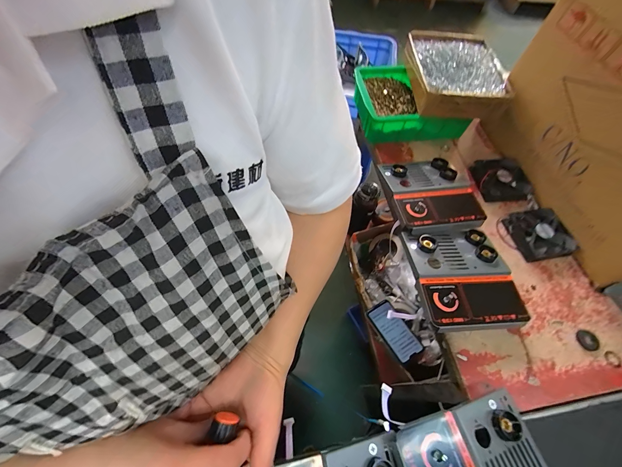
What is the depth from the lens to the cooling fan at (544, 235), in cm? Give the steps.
Edges: (501, 220), (577, 247)
Actual size across the view ≈ 14.8 cm
Size in pixels = √((577 - 501)² + (247 - 220)²) = 81 px
Focal length ≈ 280 px
Depth = focal length × actual size / size in pixels = 280 × 14.8 / 81 = 51.2 cm
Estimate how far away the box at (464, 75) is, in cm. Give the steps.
Edges: (408, 74), (508, 74)
Actual size across the view ≈ 21.8 cm
Size in pixels = 508 - 408 = 100 px
Depth = focal length × actual size / size in pixels = 280 × 21.8 / 100 = 61.0 cm
